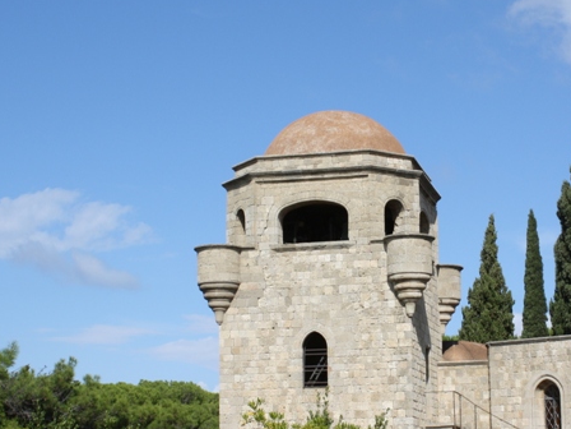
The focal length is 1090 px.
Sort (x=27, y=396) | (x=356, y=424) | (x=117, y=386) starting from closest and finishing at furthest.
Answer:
(x=356, y=424)
(x=27, y=396)
(x=117, y=386)

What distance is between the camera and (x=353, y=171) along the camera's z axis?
24.7 meters

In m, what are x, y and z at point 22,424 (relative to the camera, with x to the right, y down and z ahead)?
(-7.72, 6.17, 32.60)

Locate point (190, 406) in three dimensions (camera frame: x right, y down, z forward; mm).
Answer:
(-3364, 6820, 38989)

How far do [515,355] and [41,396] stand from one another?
14.2 m

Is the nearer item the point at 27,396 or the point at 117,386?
the point at 27,396

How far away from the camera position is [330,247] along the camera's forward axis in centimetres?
2460

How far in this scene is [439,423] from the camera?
1013 inches

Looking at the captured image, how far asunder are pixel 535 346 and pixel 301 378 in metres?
5.78

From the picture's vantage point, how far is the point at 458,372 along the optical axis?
2650 cm

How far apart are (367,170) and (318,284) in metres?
2.80

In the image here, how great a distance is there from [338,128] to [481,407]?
7588mm

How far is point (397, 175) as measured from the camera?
25075 millimetres

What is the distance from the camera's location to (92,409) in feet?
111

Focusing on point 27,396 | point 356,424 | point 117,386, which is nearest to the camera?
point 356,424

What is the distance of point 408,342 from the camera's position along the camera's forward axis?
23668 mm

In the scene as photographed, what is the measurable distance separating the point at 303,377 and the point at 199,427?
14.8 m

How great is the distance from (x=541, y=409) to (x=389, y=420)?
4296 mm

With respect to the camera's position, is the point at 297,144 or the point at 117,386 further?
the point at 117,386

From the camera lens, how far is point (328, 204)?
27.4 m

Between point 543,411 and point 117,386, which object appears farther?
point 117,386

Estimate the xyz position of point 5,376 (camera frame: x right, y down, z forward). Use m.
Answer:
(-8.39, 4.85, 33.39)

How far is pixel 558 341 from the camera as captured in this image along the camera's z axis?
82.6ft
